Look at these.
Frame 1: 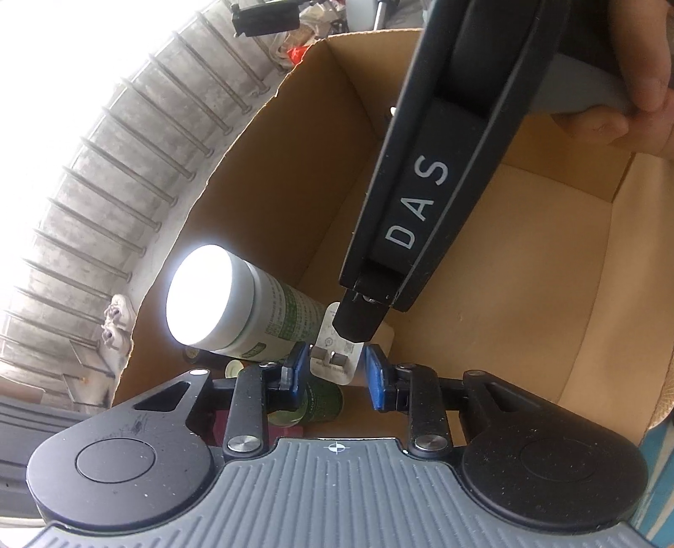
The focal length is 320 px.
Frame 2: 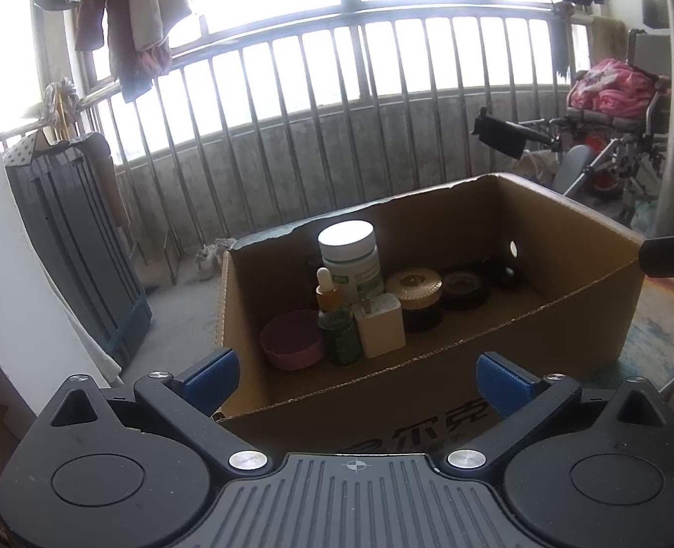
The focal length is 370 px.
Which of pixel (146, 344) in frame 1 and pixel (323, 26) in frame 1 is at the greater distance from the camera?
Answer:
pixel (323, 26) in frame 1
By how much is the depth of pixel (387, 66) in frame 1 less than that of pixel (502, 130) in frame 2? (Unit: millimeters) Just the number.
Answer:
976
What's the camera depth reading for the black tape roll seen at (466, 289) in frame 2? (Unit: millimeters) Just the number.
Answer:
414
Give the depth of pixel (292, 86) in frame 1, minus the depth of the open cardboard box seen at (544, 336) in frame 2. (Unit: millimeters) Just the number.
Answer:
-53
